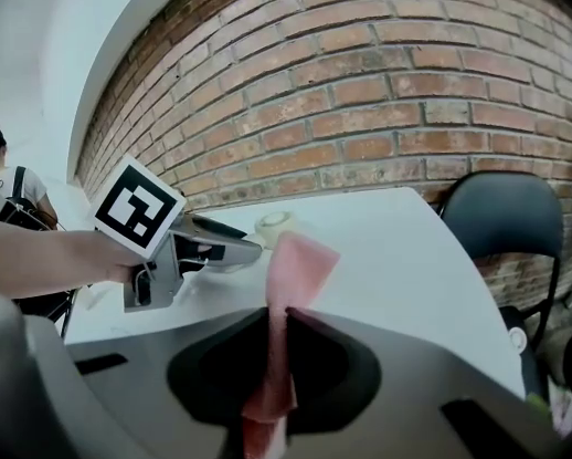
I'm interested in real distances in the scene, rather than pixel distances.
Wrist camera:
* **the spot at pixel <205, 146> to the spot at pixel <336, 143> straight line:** 36.0 centimeters
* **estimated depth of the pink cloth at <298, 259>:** 11.6 centimeters
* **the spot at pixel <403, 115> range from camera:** 25.6 centimeters
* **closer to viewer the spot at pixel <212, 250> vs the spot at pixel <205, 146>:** The spot at pixel <212, 250>
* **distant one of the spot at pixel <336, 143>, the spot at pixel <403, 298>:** The spot at pixel <336, 143>
